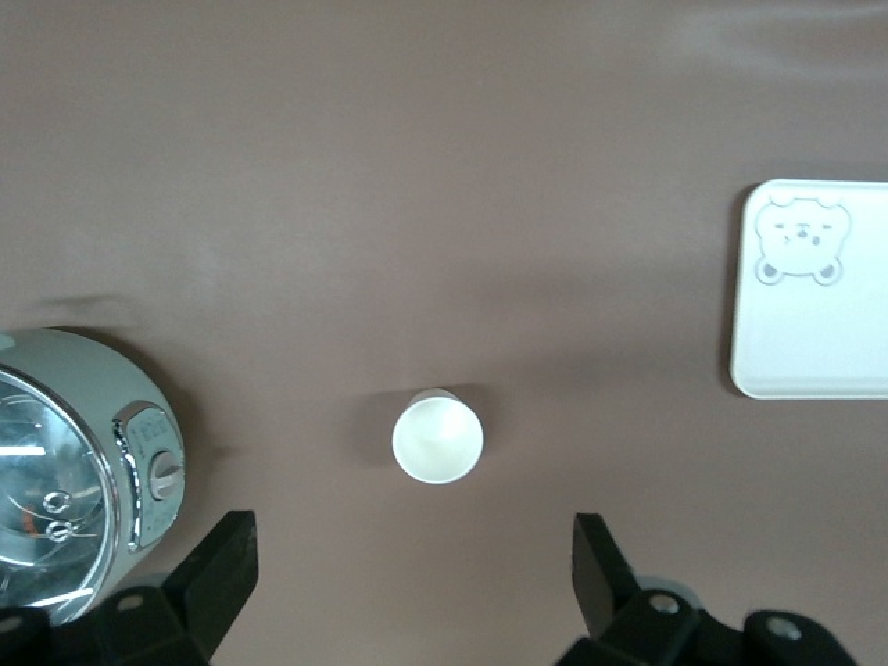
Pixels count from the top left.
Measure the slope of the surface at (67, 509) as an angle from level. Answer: 10 degrees.
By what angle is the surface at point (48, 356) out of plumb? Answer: 5 degrees.
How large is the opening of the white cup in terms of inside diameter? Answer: 6.9 cm.
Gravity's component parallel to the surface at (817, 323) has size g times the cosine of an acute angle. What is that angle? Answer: 90 degrees.
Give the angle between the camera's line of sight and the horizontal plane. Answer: 83 degrees.
